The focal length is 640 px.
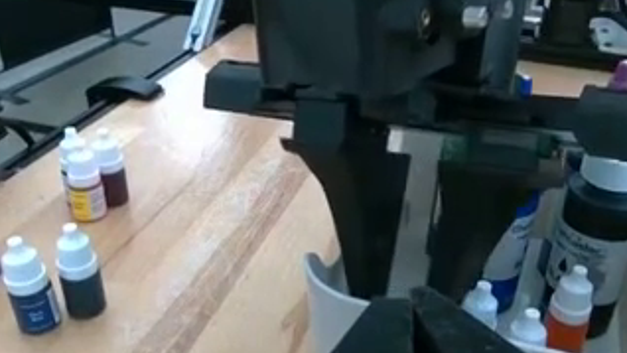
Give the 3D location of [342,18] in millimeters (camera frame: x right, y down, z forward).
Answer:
(8, -41, 167)

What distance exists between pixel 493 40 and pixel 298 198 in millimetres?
228

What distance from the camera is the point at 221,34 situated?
71.0 cm

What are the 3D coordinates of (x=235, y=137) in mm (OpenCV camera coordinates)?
(-59, -30, 494)

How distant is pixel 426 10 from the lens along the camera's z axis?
6.64 inches

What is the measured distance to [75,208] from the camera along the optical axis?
0.39 meters

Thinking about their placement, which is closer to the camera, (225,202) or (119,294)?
(119,294)

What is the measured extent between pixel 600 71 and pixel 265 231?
17.17 inches

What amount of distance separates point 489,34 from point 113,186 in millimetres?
266

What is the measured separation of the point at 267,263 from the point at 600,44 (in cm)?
47.4

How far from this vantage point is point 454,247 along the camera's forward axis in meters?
0.22

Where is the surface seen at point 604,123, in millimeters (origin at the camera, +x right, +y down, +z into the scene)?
(83, -15, 178)

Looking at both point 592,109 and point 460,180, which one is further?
point 460,180

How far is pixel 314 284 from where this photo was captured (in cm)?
21.5

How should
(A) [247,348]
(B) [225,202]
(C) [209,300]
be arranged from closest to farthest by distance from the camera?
(A) [247,348], (C) [209,300], (B) [225,202]

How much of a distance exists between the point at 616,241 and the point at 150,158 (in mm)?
315

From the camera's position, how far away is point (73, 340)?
0.30 metres

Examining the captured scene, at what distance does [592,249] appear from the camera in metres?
0.27

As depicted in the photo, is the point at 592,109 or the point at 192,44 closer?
the point at 592,109

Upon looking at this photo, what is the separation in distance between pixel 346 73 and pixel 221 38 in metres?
0.55

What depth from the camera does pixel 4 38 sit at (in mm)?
2721

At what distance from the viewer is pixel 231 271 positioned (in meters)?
0.35

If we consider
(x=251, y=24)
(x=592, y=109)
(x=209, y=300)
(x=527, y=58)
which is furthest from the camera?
(x=251, y=24)
